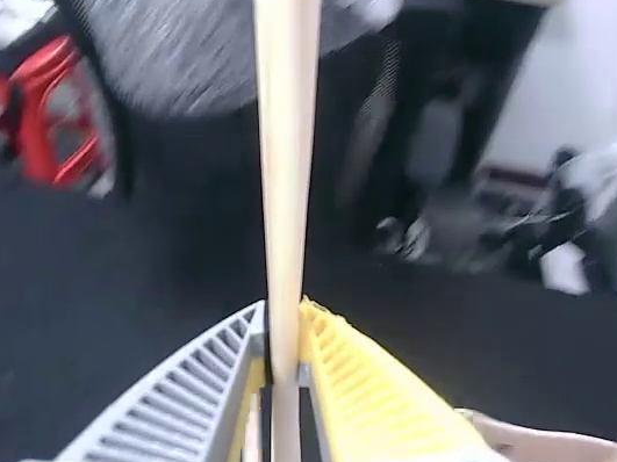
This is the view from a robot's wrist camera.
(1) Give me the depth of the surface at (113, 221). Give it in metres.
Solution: 0.538 metres
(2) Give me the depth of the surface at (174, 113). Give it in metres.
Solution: 0.446 metres
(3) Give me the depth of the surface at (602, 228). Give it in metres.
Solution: 1.351 metres
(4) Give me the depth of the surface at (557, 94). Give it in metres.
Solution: 1.492 metres
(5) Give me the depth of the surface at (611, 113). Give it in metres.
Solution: 1.418 metres
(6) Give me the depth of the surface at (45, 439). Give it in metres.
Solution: 0.376 metres
